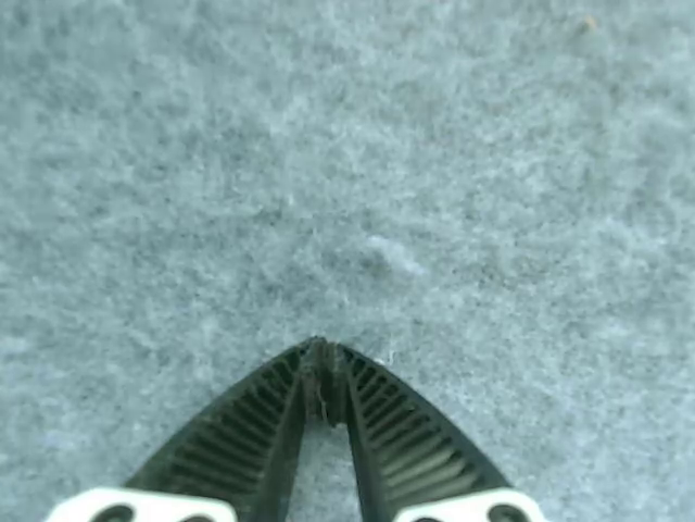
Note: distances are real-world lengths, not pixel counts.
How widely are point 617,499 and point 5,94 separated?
0.179 metres

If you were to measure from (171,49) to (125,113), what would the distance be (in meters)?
0.018

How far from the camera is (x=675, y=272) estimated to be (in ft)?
0.411

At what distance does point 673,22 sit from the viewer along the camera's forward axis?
4.85 inches

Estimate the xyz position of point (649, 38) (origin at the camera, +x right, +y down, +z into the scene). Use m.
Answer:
(0.073, -0.056, 0.123)

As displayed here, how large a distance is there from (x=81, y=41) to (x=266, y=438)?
9.8 cm

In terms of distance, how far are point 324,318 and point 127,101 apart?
0.068m

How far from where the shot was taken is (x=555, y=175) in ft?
0.401

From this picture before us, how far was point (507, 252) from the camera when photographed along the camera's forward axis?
0.401 ft

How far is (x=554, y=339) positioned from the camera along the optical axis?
0.406 ft

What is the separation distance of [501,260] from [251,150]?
0.219ft

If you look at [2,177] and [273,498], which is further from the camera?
[2,177]

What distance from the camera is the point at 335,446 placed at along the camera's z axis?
0.392 feet

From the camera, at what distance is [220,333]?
0.385ft

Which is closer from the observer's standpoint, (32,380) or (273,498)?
(273,498)

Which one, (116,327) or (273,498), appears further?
(116,327)

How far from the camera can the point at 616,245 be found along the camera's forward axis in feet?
0.407

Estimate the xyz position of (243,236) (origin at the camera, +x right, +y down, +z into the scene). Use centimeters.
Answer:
(-2.8, -0.6, 11.7)

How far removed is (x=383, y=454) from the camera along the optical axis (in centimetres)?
8.5

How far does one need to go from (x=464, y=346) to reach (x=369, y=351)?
2.4 cm

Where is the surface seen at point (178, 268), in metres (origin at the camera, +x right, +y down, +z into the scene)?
(-0.043, 0.002, 0.116)
